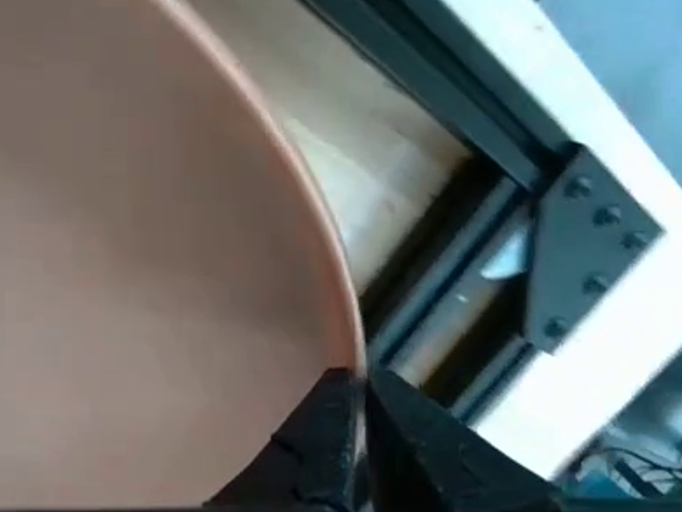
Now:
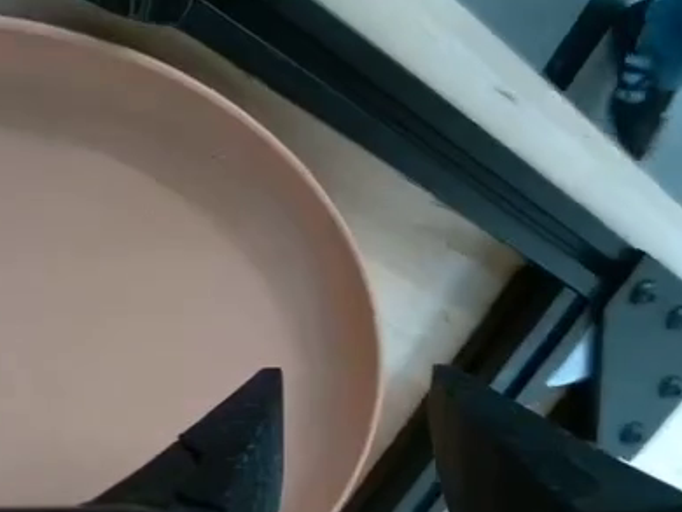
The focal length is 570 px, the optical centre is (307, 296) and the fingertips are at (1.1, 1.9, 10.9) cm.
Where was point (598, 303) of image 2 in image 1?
[536, 195]
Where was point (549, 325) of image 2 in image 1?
[488, 216]
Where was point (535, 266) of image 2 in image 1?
[480, 153]
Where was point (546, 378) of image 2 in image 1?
[482, 268]
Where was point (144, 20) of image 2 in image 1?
out of view
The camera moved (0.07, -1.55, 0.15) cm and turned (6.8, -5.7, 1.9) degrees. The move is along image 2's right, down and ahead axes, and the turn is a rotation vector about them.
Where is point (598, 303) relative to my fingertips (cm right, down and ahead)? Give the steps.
In image 1: (536, 195)
Lens distortion: small
Without the rotation = (536, 195) rotated by (-6.8, 5.7, -1.9) degrees = (598, 252)
Disparity in y = 252 − 303 = -51 px
Pixels from centre = 252 − 296 = -44 px
Depth = (focal length × move down − pixels from centre × move ahead) / disparity = (570 × (-1.55) − (-44) × 0.15) / (-51) = (-883.5 − (-6.6)) / (-51) = -876.9 / (-51) = 17.2 cm
Right of the camera = (x − centre x) × depth / focal length = (598 − 307) × 17.2 / 570 = 8.8 cm
Down from the camera = (y − centre y) × depth / focal length = (303 − 296) × 17.2 / 570 = 0.2 cm
Offset = (right, down, depth) − fingertips = (8.8, 0.2, 17.2) − (1.1, 1.9, 10.9) = (7.7, -1.7, 6.3) cm
Between the fingers? no
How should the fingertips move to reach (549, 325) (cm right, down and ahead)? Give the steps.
In image 1: (488, 216)
Lens distortion: small
Without the rotation = (488, 216) rotated by (-6.8, 5.7, -1.9) degrees = (549, 275)
Disparity in y = 275 − 325 = -50 px
Pixels from centre = 275 − 296 = -21 px
Depth = (focal length × move down − pixels from centre × move ahead) / disparity = (570 × (-1.55) − (-21) × 0.15) / (-50) = (-883.5 − (-3.15)) / (-50) = -880.35 / (-50) = 17.6 cm
Right of the camera = (x − centre x) × depth / focal length = (549 − 307) × 17.6 / 570 = 7.5 cm
Down from the camera = (y − centre y) × depth / focal length = (325 − 296) × 17.6 / 570 = 0.9 cm
Offset = (right, down, depth) − fingertips = (7.5, 0.9, 17.6) − (1.1, 1.9, 10.9) = (6.4, -1.0, 6.7) cm
Between the fingers? no
